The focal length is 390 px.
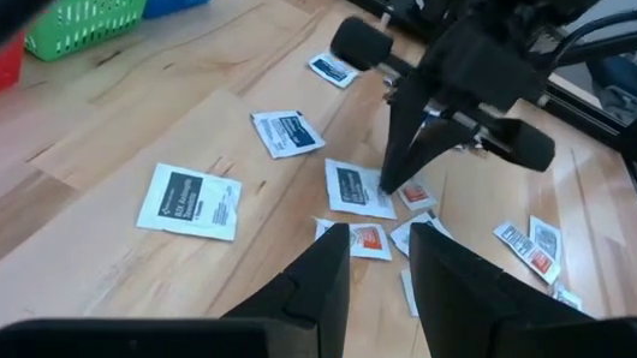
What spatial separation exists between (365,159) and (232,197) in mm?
129

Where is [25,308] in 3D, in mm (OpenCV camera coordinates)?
(-136, 60, 191)

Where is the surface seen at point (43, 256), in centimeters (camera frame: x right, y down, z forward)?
(-14.0, 4.0, 20.9)

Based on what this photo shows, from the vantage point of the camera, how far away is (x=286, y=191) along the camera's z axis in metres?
0.291

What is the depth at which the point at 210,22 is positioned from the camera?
40.6 centimetres

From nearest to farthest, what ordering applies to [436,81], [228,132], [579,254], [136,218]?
1. [136,218]
2. [436,81]
3. [228,132]
4. [579,254]

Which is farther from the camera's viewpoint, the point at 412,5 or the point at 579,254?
the point at 412,5

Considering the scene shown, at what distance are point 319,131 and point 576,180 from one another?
1.101 ft

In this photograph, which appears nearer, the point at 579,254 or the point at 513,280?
the point at 513,280

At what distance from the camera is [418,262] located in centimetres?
9.3

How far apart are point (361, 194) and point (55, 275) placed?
20.3 centimetres

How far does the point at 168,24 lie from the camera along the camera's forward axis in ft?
1.241

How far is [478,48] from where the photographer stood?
0.222 meters

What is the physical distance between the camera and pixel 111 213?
0.235 m

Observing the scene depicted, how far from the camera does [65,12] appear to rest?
10.65 inches

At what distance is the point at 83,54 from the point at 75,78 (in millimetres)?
32

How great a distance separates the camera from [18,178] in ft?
0.758

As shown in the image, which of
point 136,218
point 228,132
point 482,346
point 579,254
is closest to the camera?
point 482,346

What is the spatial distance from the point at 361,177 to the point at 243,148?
0.324 ft

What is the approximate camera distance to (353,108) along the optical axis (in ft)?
1.281

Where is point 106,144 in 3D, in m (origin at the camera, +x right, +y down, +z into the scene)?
(-0.139, -0.023, 0.266)

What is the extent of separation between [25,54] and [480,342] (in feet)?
1.154

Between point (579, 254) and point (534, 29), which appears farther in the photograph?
point (579, 254)
